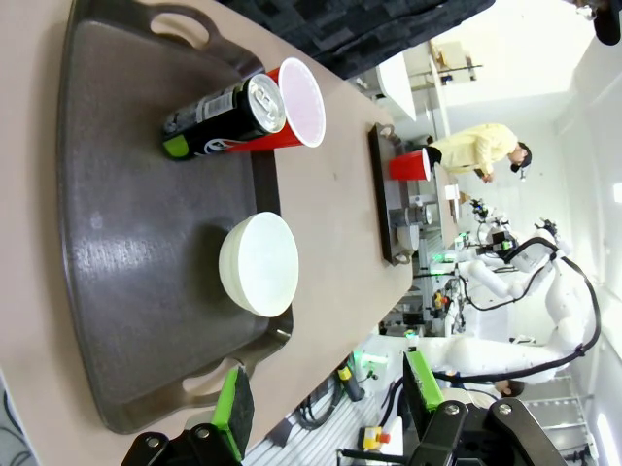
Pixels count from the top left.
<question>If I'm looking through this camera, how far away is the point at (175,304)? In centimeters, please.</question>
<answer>From the lens, the point at (175,304) is about 33.5 cm away.</answer>
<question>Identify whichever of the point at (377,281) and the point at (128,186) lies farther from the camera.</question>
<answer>In terms of distance to the camera, between the point at (377,281) and the point at (128,186) the larger belongs to the point at (377,281).</answer>
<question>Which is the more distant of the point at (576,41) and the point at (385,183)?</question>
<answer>Of the pair the point at (576,41) and the point at (385,183), the one farther out is the point at (576,41).</answer>
